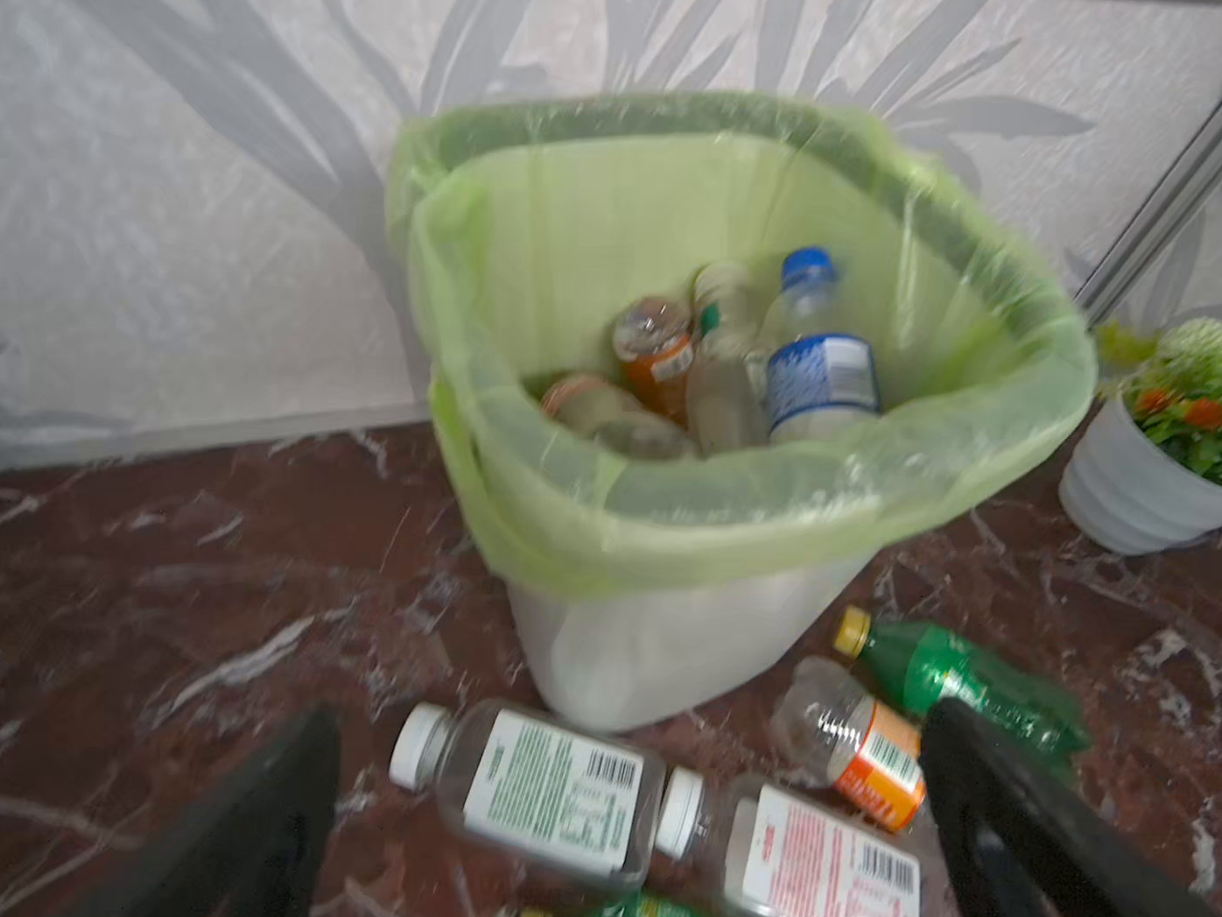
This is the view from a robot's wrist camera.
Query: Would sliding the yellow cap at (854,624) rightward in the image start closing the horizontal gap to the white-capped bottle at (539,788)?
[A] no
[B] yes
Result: [A]
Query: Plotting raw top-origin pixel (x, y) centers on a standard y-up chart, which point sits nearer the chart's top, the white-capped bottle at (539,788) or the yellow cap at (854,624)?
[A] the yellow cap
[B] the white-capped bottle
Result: [B]
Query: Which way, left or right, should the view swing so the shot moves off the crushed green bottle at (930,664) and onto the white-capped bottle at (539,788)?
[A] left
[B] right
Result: [A]
